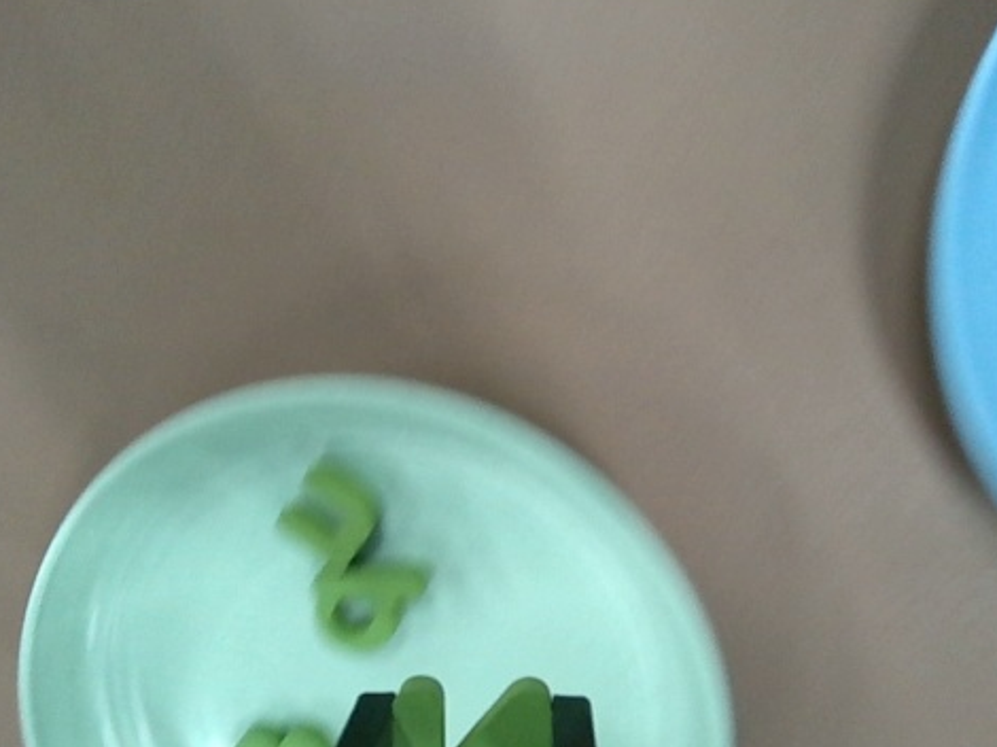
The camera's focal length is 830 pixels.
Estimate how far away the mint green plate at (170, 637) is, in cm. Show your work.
True size ~ 18.4 cm
Edge pixels: (28, 605), (696, 603)
Size in the image = sqrt((696 - 28)**2 + (605 - 603)**2) = 668 px
Depth = focal length * true size / size in the image = 830 * 18.4 / 668 = 22.9 cm
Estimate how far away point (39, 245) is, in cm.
23.2
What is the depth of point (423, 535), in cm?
22.6
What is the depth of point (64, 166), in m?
0.227
